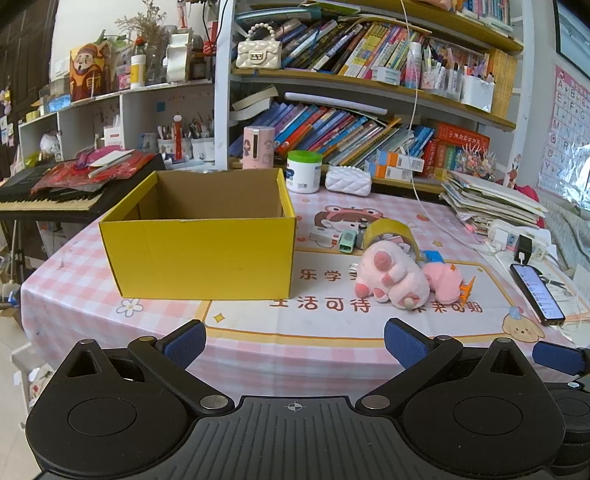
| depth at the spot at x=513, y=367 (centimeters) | 6.9 |
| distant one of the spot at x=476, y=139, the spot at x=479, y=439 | spot at x=476, y=139 |
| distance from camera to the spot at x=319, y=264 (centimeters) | 44.5 |
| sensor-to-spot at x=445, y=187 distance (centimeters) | 70.7 |
